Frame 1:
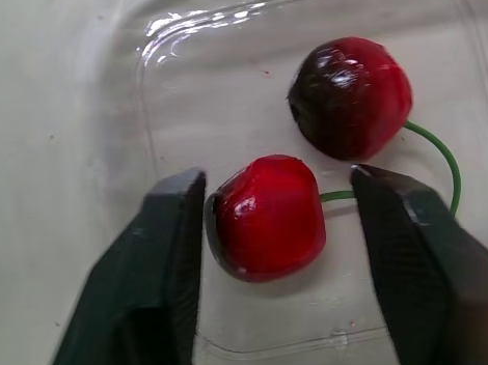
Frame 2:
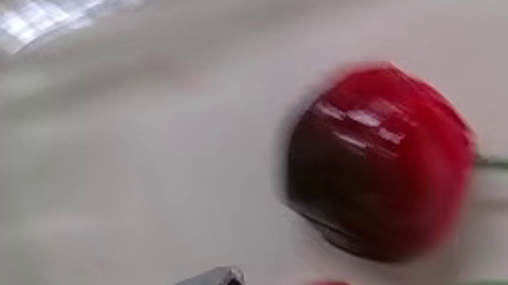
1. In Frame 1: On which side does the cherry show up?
Right.
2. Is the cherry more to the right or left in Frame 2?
Right.
